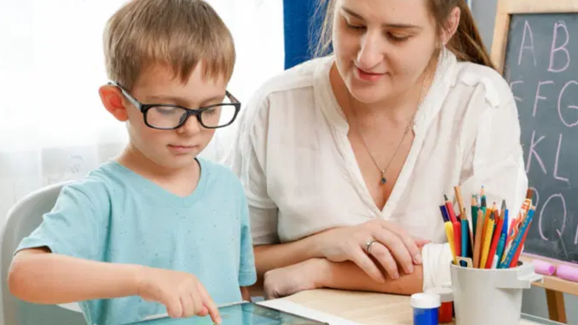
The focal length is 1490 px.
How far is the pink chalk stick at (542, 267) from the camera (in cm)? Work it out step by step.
Edges: (532, 263), (555, 269)
True span parallel to the image plane ≈ 4.4 cm
Apparent span = √((555 - 532)² + (269 - 263)²) = 24 px
Distance from the camera = focal length × true span / apparent span = 1490 × 4.4 / 24 = 273.2 cm
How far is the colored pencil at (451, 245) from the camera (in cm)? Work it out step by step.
Edges: (447, 221), (456, 264)
True span parallel to the image plane ≈ 5.3 cm
Apparent span = √((456 - 447)² + (264 - 221)²) = 44 px
Distance from the camera = focal length × true span / apparent span = 1490 × 5.3 / 44 = 179.5 cm
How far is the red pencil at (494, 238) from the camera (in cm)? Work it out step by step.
Edges: (501, 213), (488, 268)
True span parallel to the image plane ≈ 6.8 cm
Apparent span = √((501 - 488)² + (268 - 213)²) = 57 px
Distance from the camera = focal length × true span / apparent span = 1490 × 6.8 / 57 = 177.8 cm
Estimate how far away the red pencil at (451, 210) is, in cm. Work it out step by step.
Edges: (445, 194), (454, 222)
True span parallel to the image plane ≈ 3.5 cm
Apparent span = √((454 - 445)² + (222 - 194)²) = 29 px
Distance from the camera = focal length × true span / apparent span = 1490 × 3.5 / 29 = 179.8 cm
